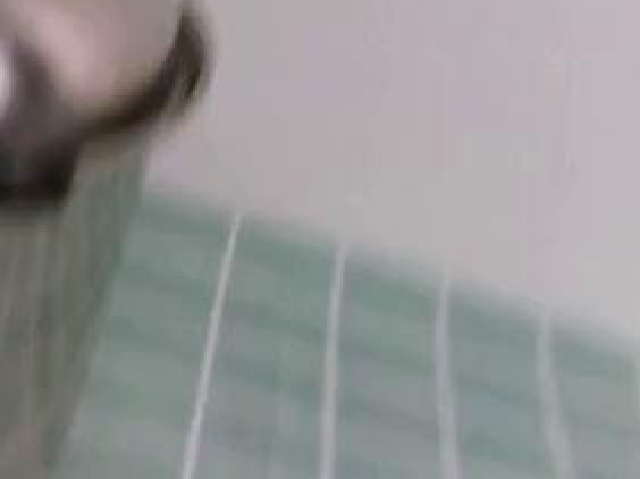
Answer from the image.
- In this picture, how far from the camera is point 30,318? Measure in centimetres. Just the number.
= 33
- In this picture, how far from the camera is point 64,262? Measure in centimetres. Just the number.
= 33
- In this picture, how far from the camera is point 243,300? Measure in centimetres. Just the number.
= 54
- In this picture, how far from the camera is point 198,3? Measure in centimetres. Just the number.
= 55
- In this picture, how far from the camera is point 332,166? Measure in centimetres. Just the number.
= 59
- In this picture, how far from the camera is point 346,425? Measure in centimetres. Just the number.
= 50
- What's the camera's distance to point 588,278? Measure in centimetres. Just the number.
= 62
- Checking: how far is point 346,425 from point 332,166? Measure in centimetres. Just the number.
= 14
